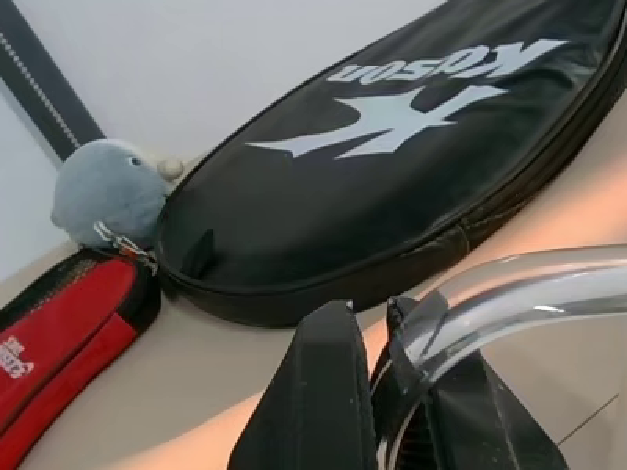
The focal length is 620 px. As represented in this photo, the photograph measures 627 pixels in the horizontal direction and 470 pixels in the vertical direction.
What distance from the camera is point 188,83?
2.240 ft

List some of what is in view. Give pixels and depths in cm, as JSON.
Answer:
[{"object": "small grey plush toy", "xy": [108, 193], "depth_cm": 36.9}]

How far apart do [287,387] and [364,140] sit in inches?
10.49

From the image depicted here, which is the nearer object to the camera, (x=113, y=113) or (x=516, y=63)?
(x=516, y=63)

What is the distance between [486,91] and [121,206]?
21.2 cm

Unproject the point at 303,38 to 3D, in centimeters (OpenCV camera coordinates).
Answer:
(-1.1, -22.1, 71.5)

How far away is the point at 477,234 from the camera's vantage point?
25.6 cm

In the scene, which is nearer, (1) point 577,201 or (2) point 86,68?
(1) point 577,201

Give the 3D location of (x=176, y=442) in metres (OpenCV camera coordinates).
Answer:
(-0.054, 0.082, 0.241)

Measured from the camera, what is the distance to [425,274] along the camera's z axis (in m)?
0.26

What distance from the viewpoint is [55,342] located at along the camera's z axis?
0.31 meters

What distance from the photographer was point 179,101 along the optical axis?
684 millimetres

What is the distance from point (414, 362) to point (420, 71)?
1.045 ft

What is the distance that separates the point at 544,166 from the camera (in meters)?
0.27

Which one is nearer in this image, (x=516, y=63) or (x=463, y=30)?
(x=516, y=63)

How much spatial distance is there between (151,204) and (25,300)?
9.3cm

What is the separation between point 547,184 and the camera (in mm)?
272

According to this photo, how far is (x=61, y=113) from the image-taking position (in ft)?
2.10
